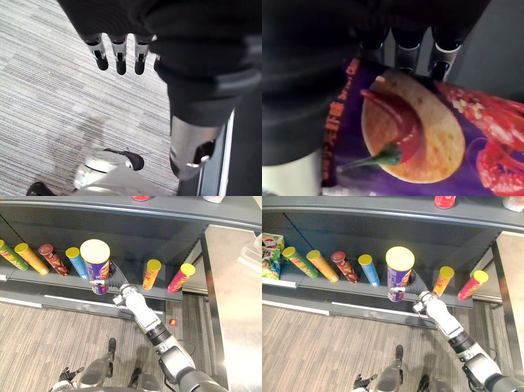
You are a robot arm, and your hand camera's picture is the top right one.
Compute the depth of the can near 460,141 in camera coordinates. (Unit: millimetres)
97 mm

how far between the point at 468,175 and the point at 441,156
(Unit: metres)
0.015 m

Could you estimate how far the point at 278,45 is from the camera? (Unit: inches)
1.7 in

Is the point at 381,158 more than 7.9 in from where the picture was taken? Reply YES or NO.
NO

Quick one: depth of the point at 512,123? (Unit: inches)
4.2 in

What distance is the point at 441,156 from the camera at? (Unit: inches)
3.6 in

